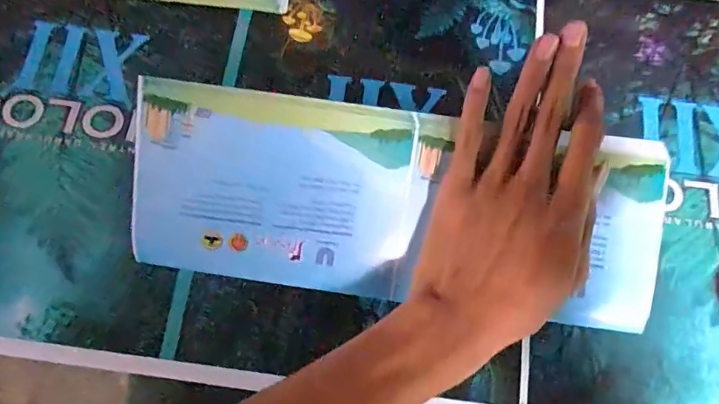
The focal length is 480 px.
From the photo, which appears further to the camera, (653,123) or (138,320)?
(653,123)

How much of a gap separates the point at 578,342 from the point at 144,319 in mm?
267

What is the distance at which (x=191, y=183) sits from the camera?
0.880 feet

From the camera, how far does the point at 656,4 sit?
0.36 meters

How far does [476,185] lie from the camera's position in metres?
0.27

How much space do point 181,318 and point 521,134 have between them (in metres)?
0.23

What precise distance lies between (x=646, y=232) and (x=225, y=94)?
25.8cm

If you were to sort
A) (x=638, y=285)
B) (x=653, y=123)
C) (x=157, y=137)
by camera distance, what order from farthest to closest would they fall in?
(x=653, y=123) > (x=638, y=285) > (x=157, y=137)

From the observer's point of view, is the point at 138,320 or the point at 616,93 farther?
the point at 616,93

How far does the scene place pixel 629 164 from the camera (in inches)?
11.33

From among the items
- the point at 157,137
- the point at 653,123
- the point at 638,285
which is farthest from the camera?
the point at 653,123

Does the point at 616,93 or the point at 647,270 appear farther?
the point at 616,93

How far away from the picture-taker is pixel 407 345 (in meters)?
0.26

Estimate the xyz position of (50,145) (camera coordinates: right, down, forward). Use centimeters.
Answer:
(-20.8, -3.8, 32.3)

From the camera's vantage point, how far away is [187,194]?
0.27 meters

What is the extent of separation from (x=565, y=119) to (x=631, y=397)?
0.17 m

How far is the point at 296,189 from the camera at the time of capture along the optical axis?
27.9 cm

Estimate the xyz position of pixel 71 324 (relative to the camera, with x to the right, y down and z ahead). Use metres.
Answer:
(-0.180, 0.076, 0.300)

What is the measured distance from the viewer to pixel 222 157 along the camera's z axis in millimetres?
269

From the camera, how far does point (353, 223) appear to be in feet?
0.93

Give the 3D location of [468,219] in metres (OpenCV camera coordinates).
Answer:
(0.061, 0.010, 0.269)

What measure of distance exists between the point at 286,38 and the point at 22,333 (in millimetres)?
256

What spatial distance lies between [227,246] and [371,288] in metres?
0.09
